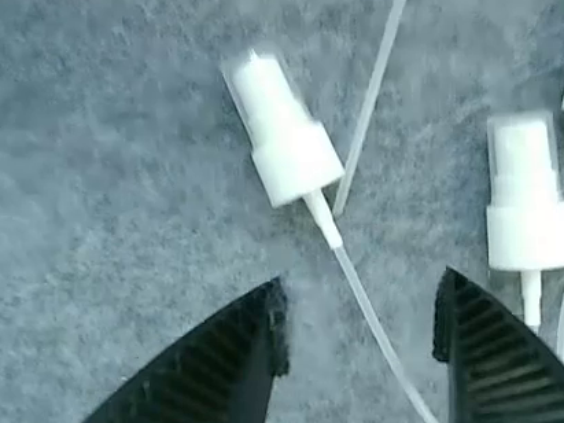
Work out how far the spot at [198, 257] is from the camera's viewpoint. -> approx. 19.2 centimetres
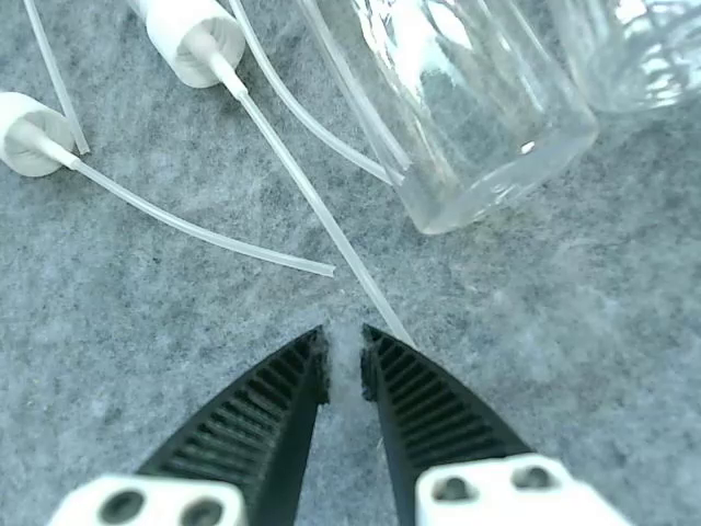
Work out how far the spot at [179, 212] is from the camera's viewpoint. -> approx. 15.2 centimetres
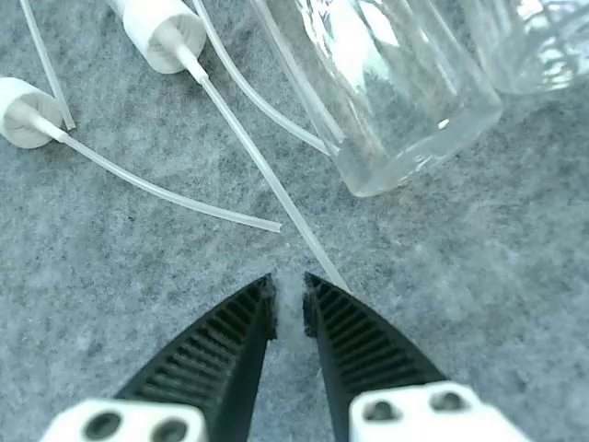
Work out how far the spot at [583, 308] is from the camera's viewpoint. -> approx. 11.4 centimetres
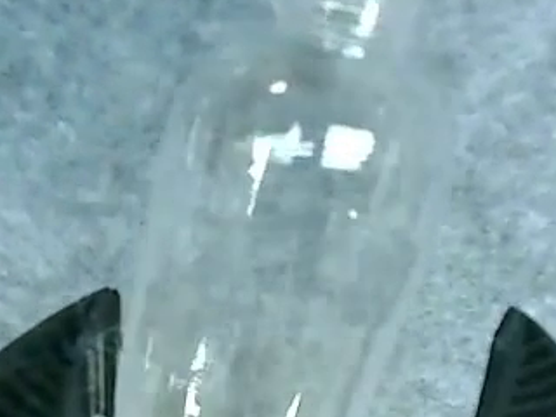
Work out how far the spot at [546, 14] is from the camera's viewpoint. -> approx. 12.7 centimetres
